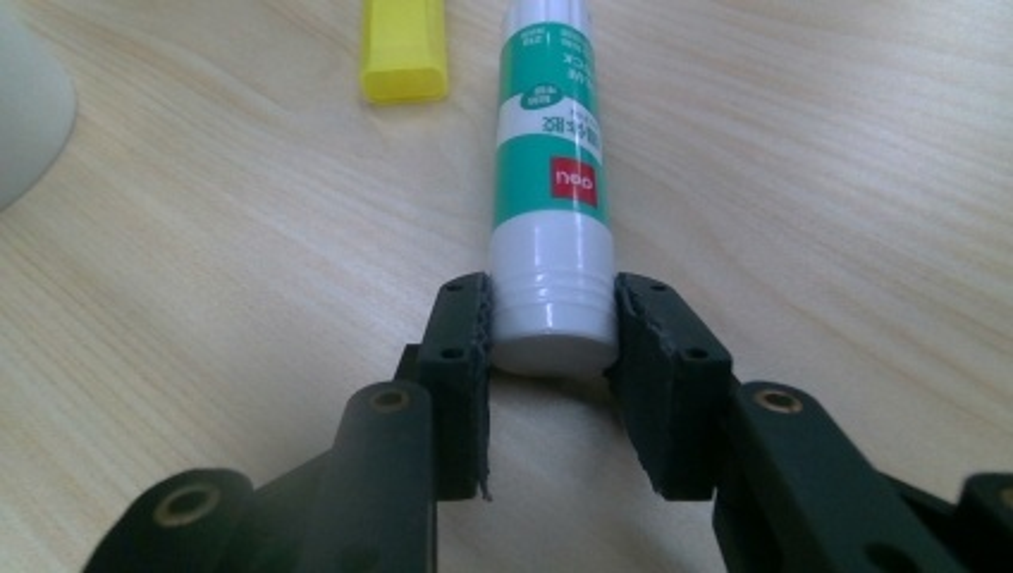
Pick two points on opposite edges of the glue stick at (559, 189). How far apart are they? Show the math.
Actual size ≈ 1.9 cm
Edge pixels: (498, 191), (603, 188)
Size in pixels = √((603 − 498)² + (191 − 188)²) = 105 px
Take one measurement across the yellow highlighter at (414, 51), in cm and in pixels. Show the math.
Actual size ≈ 2.2 cm
Edge pixels: (364, 51), (445, 51)
Size in pixels = 445 − 364 = 81 px
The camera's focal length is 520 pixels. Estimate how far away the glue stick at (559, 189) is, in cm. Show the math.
Distance = focal length × actual size / size in pixels = 520 × 1.9 / 105 = 9.4 cm
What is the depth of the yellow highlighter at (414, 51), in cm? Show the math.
Distance = focal length × actual size / size in pixels = 520 × 2.2 / 81 = 14.1 cm
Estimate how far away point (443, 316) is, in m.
0.081
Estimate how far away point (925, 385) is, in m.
0.111
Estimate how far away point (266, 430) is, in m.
0.107
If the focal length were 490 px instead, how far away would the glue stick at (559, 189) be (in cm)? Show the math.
Distance = focal length × actual size / size in pixels = 490 × 1.9 / 105 = 8.9 cm
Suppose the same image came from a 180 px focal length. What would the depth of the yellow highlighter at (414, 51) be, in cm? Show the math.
Distance = focal length × actual size / size in pixels = 180 × 2.2 / 81 = 4.9 cm
